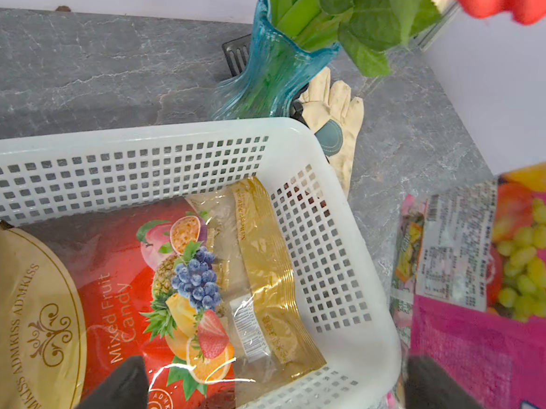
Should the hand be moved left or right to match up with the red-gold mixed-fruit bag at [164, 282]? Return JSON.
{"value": "left"}
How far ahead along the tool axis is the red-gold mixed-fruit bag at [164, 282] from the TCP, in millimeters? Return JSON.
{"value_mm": 151}
